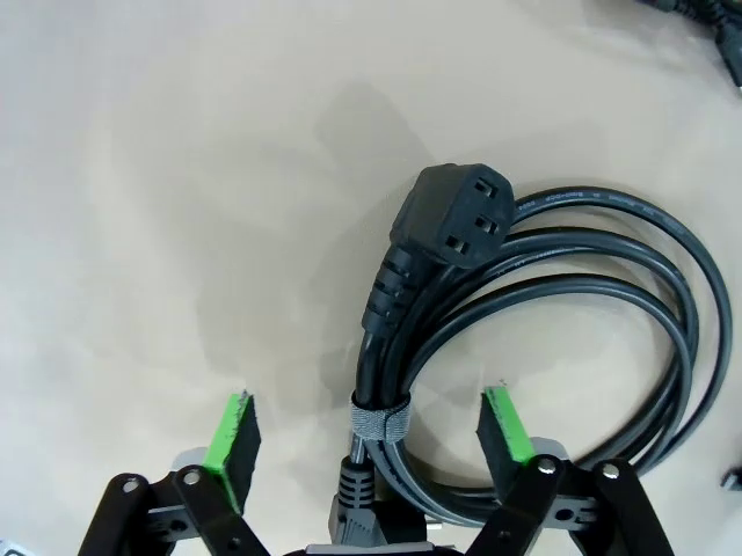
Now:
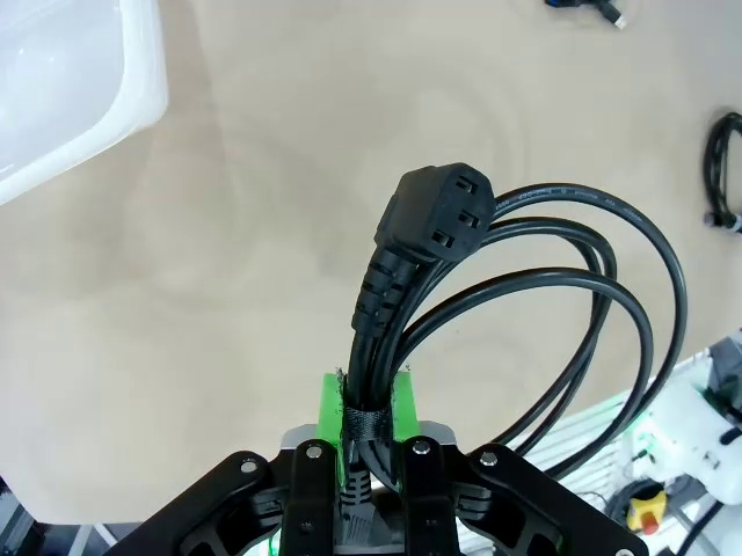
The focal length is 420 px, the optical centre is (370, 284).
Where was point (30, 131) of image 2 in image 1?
out of view
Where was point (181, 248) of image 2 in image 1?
out of view
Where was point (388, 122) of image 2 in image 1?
[90, 199]
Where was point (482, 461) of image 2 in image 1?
on the gripper
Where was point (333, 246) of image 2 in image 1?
[26, 369]
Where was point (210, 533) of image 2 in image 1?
on the gripper
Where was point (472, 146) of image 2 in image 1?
[249, 291]
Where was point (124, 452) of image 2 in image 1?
out of view
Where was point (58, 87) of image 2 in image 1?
out of view
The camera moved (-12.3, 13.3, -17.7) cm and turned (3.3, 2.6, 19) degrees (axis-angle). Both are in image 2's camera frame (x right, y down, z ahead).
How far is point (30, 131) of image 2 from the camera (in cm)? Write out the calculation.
Same point in image 1: out of view, so can't triangulate
Depth by eye ~ 24.3 cm
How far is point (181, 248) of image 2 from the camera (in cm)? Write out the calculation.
Same point in image 1: out of view, so can't triangulate
Depth by eye ~ 30.1 cm
